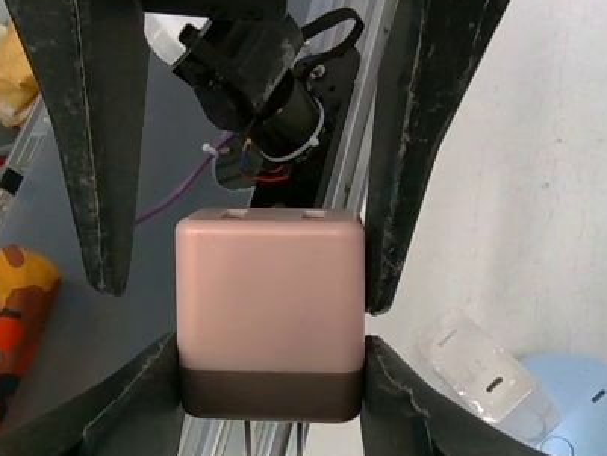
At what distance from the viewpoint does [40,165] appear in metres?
0.797

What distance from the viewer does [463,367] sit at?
0.855ft

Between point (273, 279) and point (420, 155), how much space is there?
0.038 meters

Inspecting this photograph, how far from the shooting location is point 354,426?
367 mm

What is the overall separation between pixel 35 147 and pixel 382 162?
32.09 inches

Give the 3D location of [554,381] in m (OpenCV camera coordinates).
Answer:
(0.126, 0.077, 0.291)

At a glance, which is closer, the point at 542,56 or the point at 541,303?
the point at 541,303

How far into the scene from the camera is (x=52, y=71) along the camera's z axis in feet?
0.364

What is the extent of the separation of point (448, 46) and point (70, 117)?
0.234 ft

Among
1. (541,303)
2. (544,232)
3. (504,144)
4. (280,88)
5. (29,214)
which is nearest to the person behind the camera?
(541,303)

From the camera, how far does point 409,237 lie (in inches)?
4.91

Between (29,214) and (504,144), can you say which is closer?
(504,144)

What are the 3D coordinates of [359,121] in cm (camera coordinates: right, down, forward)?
(4.7, -8.8, 50.6)

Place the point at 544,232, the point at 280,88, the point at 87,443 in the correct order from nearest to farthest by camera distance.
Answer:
1. the point at 87,443
2. the point at 544,232
3. the point at 280,88

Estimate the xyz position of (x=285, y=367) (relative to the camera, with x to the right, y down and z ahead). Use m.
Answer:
(-0.004, 0.030, 0.124)

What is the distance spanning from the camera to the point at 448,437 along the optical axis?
0.081 m

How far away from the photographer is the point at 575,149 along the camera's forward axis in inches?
15.19

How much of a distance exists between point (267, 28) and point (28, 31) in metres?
0.331

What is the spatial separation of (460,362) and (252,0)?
182mm

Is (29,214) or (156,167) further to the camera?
(29,214)

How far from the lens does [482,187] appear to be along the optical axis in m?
0.408

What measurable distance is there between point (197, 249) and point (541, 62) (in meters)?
0.388

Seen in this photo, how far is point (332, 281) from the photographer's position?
0.122m
